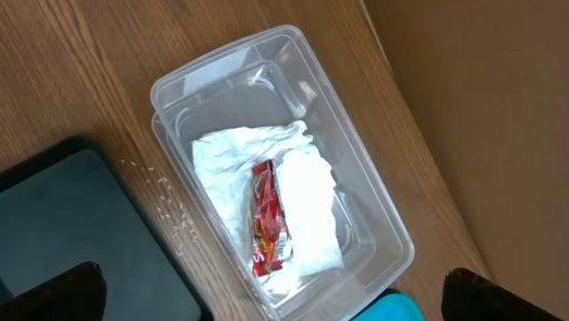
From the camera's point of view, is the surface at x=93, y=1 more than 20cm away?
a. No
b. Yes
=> b.
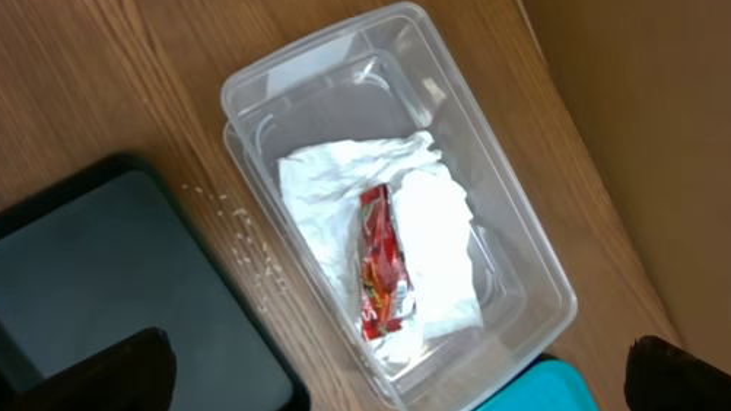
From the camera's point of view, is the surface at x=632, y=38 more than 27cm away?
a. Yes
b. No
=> a.
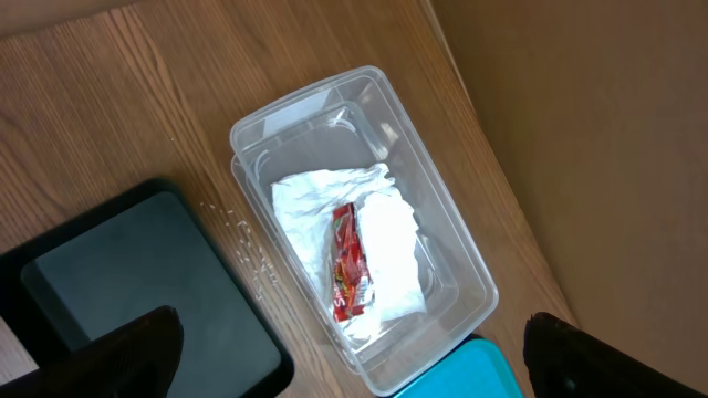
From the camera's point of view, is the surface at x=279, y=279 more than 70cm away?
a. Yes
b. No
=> b.
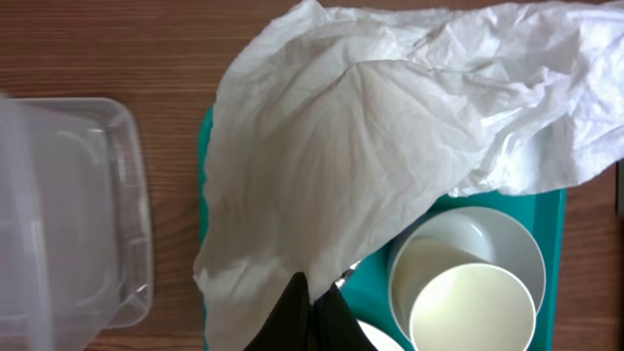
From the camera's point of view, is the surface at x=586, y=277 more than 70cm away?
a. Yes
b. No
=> b.
